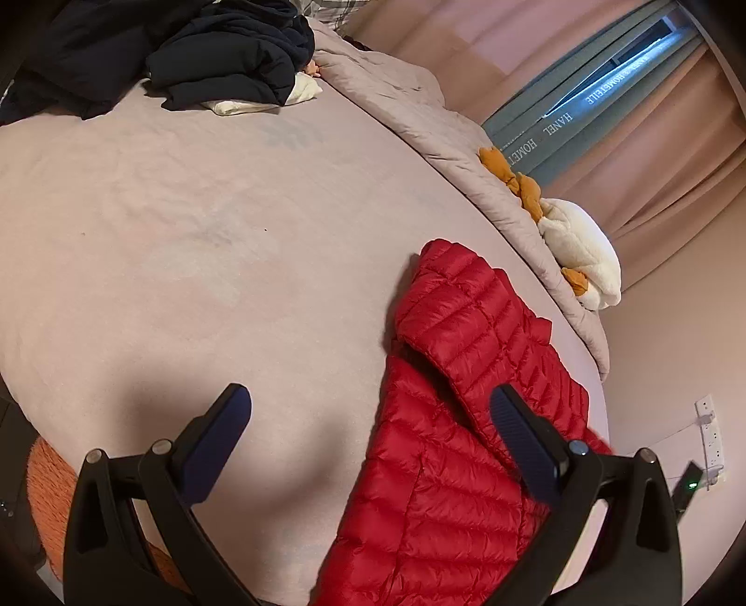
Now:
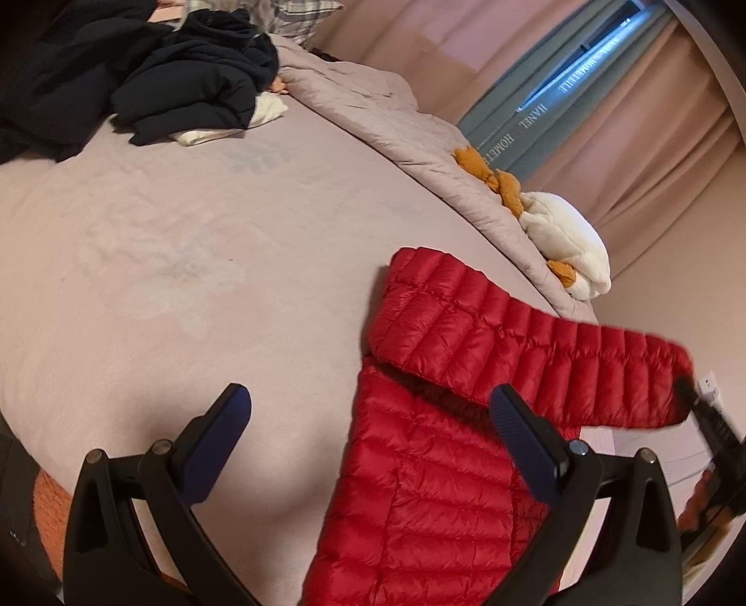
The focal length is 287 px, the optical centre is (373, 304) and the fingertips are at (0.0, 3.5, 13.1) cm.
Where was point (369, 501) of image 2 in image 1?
[393, 485]
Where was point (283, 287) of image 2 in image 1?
[315, 263]
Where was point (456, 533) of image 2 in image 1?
[470, 522]
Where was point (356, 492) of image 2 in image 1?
[381, 476]
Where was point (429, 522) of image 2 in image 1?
[447, 510]
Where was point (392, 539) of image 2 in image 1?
[412, 525]
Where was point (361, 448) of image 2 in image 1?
[389, 430]
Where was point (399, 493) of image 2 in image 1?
[421, 479]
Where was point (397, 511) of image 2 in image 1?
[417, 497]
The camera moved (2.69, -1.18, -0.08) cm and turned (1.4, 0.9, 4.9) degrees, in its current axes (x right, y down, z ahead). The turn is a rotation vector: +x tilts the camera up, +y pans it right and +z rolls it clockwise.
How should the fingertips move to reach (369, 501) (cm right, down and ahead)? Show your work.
Match in image 1: (393, 485)
Lens distortion: too large to triangulate
Depth by eye ≈ 18.4 cm
Right of the camera ≈ -0.3 cm
Down from the camera ≈ 15.3 cm
Offset = (right, down, depth) − fingertips = (-0.3, 15.3, 18.4) − (0.0, 3.5, 13.1) = (-0.3, 11.8, 5.3) cm
Between the fingers? no
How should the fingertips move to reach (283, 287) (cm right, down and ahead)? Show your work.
Match in image 1: (315, 263)
Lens distortion: too large to triangulate
Depth by eye ≈ 28.0 cm
Right of the camera ≈ -9.2 cm
Down from the camera ≈ -1.7 cm
Offset = (right, down, depth) − fingertips = (-9.2, -1.7, 28.0) − (0.0, 3.5, 13.1) = (-9.2, -5.2, 14.9) cm
Between the fingers? no
